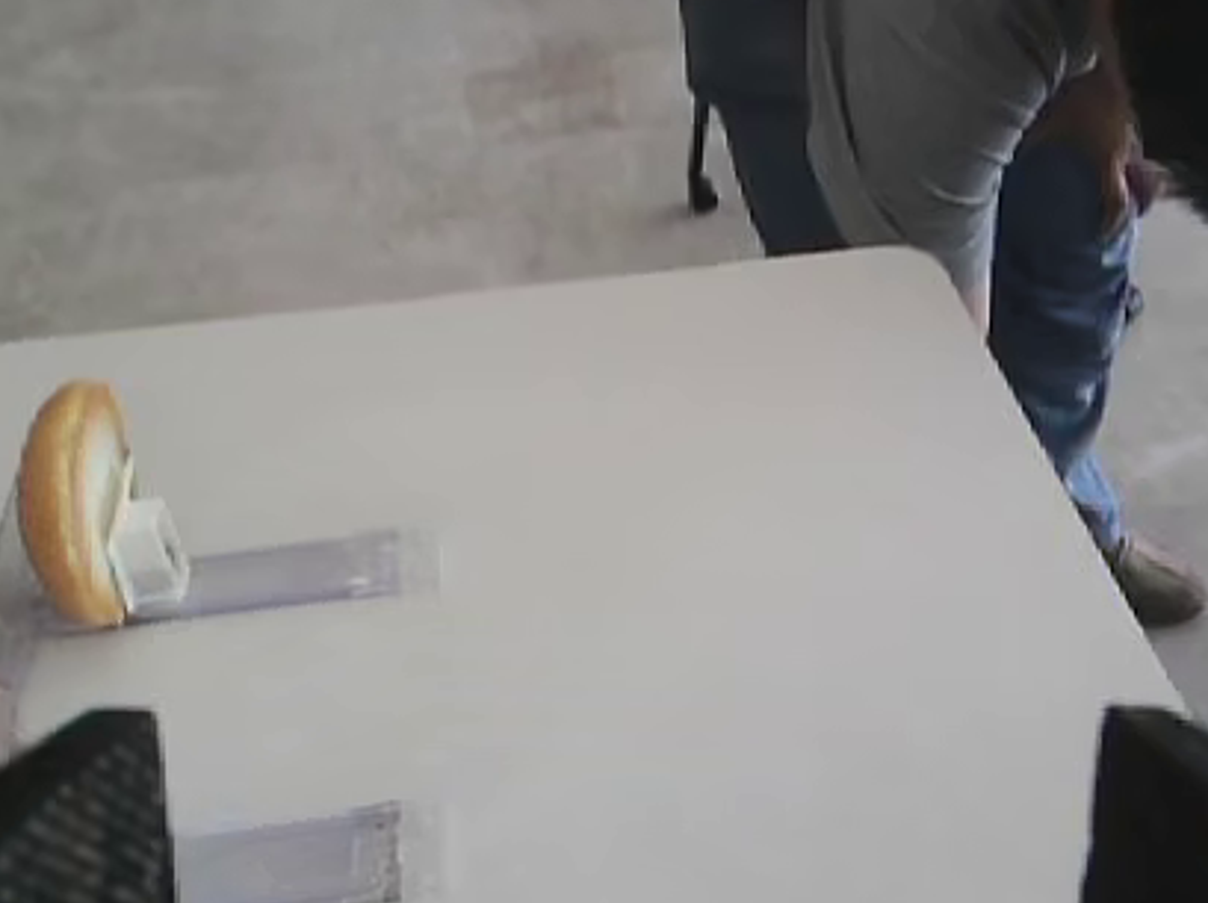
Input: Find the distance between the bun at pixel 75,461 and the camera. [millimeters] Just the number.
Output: 535
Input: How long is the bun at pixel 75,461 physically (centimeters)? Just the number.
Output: 9.2
